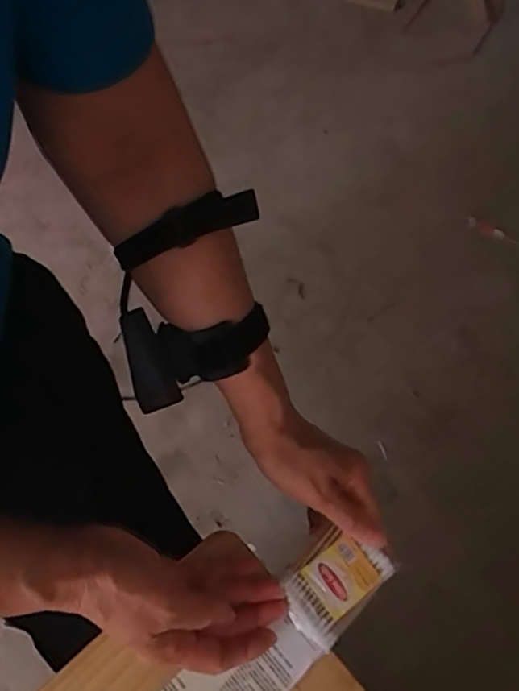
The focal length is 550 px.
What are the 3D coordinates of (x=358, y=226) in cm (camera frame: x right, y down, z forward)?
(19.8, -23.8, 111.1)

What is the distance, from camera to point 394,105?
1314mm

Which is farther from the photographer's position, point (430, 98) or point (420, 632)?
point (430, 98)

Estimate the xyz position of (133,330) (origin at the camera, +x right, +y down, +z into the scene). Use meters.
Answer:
(-0.087, -0.010, 0.381)

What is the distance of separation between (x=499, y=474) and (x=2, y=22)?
0.906m

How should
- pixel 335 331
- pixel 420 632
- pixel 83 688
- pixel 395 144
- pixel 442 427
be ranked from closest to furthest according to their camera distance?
pixel 83 688
pixel 420 632
pixel 442 427
pixel 335 331
pixel 395 144

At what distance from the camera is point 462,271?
43.09 inches

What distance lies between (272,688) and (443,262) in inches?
35.41

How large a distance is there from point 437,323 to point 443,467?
284mm

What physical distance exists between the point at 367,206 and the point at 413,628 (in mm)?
764

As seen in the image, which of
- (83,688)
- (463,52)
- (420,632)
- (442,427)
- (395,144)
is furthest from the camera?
(463,52)

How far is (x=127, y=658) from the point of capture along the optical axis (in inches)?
14.32

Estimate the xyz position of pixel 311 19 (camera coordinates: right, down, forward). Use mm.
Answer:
(132, -828, 1409)

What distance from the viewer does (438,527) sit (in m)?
0.890

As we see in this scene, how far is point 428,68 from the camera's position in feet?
4.426

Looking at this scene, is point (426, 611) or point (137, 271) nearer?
point (137, 271)

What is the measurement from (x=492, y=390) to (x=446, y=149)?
565 millimetres

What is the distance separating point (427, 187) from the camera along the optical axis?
1145 mm

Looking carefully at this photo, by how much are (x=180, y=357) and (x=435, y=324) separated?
775 millimetres

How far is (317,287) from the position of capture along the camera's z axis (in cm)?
106.8

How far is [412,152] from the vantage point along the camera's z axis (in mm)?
1203

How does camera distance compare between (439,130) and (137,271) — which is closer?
(137,271)

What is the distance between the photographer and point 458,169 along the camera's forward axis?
3.846 ft
